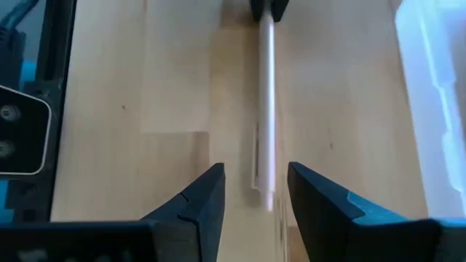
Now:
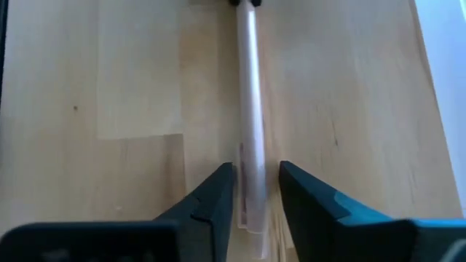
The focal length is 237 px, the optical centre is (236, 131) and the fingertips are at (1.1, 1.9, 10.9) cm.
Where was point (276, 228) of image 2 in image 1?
[280, 208]
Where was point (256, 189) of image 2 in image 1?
[267, 171]
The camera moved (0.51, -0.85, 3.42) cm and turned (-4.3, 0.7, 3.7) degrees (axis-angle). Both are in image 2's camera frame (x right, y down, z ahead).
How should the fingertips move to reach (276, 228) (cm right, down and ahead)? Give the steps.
In image 1: (280, 208)
Lens distortion: small
Without the rotation = (280, 208) rotated by (4.3, -0.7, -3.7) degrees = (280, 186)
Parallax in y = 186 - 228 = -42 px
Pixels from centre = 186 - 131 = 55 px
Depth = (focal length * move down - pixels from centre * move ahead) / parallax = (237 * (-0.85) - 55 * 3.42) / (-42) = (-201.45 - 188.1) / (-42) = -389.55 / (-42) = 9.3 cm
Right of the camera = (x - centre x) * depth / focal length = (276 - 236) * 9.3 / 237 = 1.6 cm
Down from the camera = (y - centre y) * depth / focal length = (228 - 131) * 9.3 / 237 = 3.8 cm
Offset = (right, down, depth) - fingertips = (1.6, 3.8, 9.3) - (1.1, 1.9, 10.9) = (0.5, 1.9, -1.6) cm
Between the fingers? maybe
